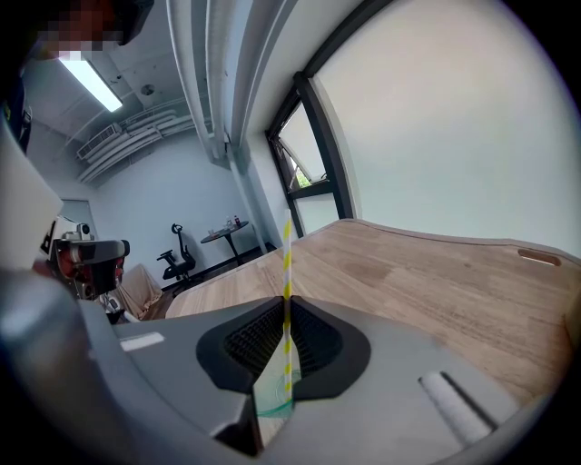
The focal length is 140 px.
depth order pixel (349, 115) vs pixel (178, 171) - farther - Pixel (178, 171).
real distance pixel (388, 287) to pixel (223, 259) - 2.77 m.
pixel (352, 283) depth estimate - 0.24 m.
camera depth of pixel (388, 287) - 0.20 m.
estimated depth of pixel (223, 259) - 2.49 m.
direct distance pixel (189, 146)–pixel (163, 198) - 1.04 m.
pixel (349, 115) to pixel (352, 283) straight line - 0.94 m.
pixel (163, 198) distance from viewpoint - 1.91 m.
